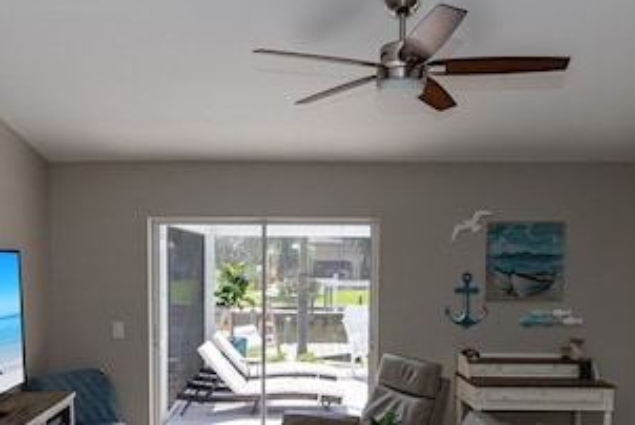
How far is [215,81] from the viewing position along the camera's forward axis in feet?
12.4

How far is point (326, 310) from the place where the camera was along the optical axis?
5.23 metres

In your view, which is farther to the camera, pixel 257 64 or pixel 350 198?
pixel 350 198

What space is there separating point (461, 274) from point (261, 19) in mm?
2789

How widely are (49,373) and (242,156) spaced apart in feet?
7.60

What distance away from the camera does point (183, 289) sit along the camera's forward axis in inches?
207

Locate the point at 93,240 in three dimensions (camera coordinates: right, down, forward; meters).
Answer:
(-1.80, 0.24, 5.07)

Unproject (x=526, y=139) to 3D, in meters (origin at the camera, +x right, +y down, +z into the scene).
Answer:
(1.47, -0.49, 4.76)

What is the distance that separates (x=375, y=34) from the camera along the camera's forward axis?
3303 millimetres

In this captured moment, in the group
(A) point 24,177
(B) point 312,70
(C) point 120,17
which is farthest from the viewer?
(A) point 24,177

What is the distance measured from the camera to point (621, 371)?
16.7 feet

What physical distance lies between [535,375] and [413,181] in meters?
1.77

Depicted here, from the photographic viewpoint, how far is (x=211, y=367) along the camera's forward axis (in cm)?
523

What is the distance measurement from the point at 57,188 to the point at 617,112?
4063 millimetres

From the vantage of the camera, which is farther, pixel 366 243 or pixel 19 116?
pixel 366 243

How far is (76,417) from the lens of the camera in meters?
4.44

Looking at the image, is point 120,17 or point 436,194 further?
point 436,194

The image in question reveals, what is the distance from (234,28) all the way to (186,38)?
0.88 feet

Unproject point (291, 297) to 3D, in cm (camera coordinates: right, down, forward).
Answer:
(-22, 71, 522)

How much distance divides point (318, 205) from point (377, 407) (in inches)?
66.0

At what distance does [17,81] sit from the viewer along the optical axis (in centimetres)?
372

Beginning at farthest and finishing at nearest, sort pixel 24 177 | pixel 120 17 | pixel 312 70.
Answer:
pixel 24 177 → pixel 312 70 → pixel 120 17

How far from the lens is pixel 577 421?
4.90m
